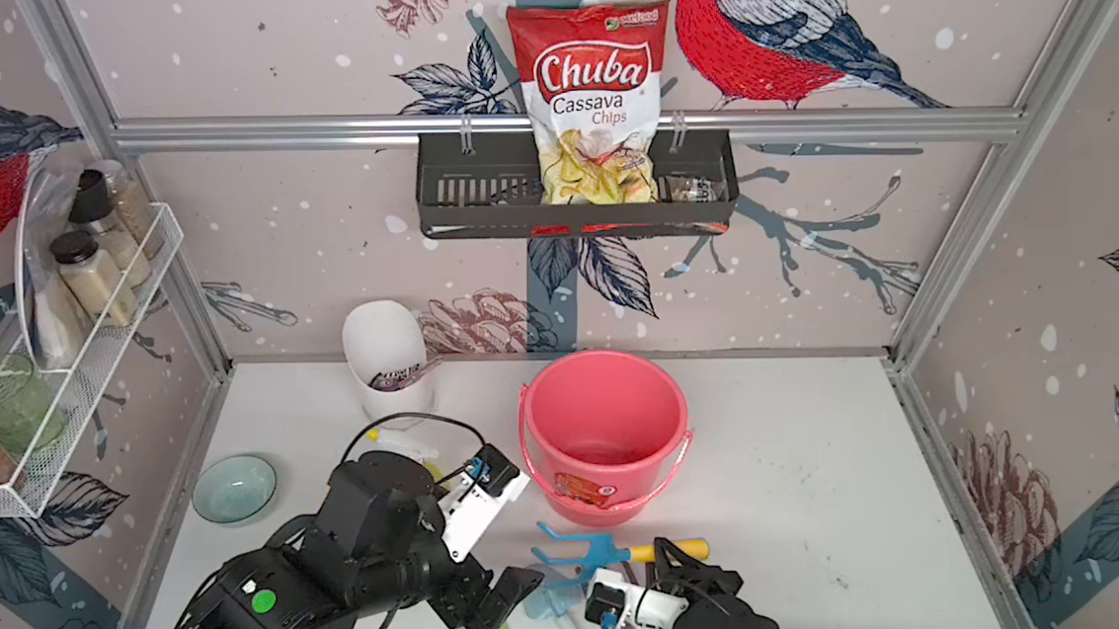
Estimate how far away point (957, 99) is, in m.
0.956
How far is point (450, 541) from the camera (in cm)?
59.3
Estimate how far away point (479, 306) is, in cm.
122.0
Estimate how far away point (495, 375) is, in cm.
124.7
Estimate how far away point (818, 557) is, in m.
0.987
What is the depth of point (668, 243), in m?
1.140
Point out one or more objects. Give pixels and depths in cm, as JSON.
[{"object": "red cassava chips bag", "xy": [594, 102], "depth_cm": 83.5}]
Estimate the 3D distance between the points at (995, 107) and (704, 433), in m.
0.585
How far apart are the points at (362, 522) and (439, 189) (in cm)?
60.3
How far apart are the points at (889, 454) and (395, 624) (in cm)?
83.8
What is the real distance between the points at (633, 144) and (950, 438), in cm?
72.6
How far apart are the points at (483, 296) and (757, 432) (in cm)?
49.8
